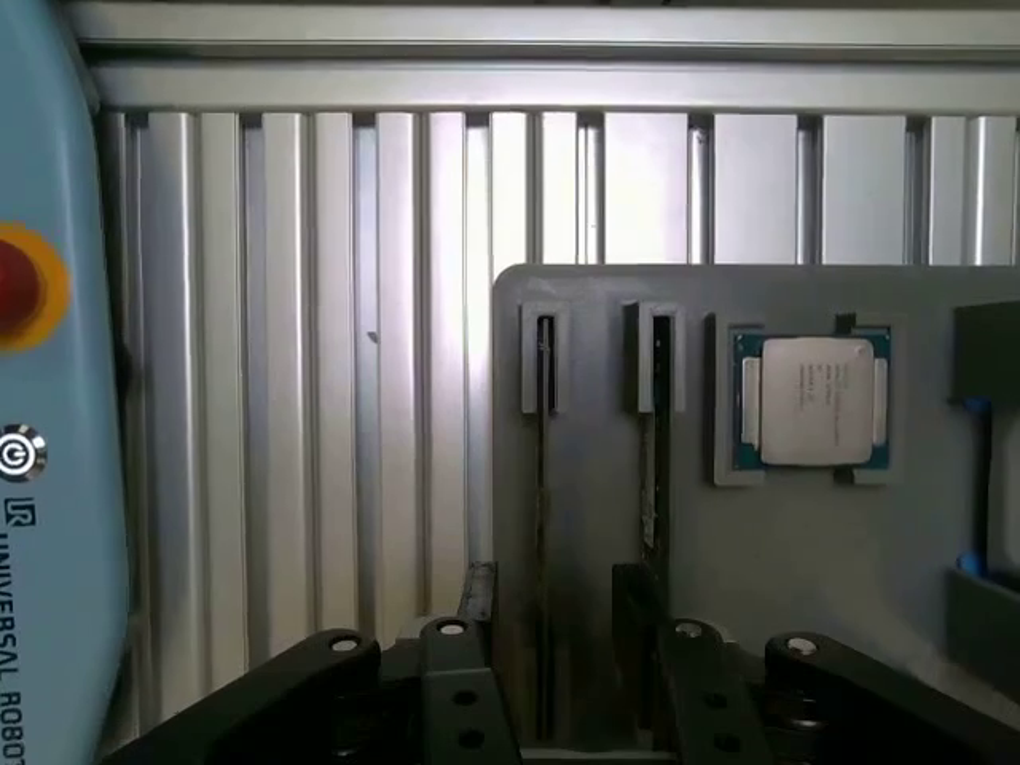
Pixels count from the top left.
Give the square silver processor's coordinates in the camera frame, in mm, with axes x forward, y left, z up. (204, -101, 4)
